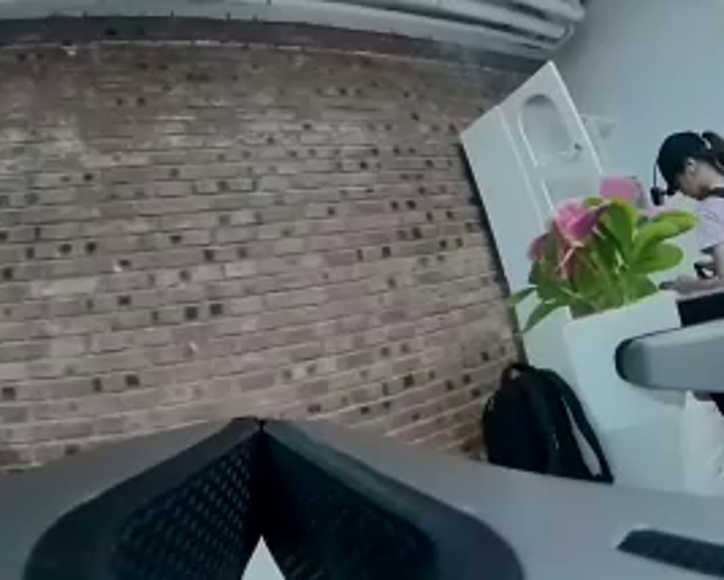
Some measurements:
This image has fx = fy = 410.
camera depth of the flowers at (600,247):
239 mm.
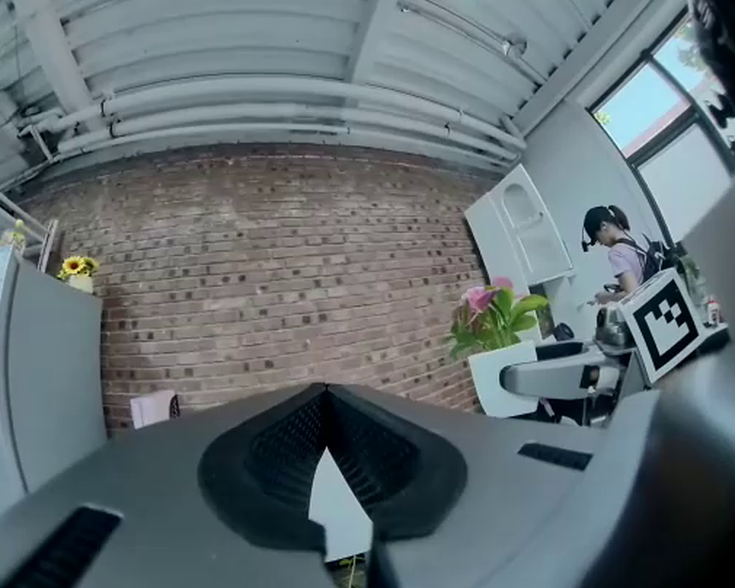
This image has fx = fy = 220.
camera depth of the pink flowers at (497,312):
230 mm.
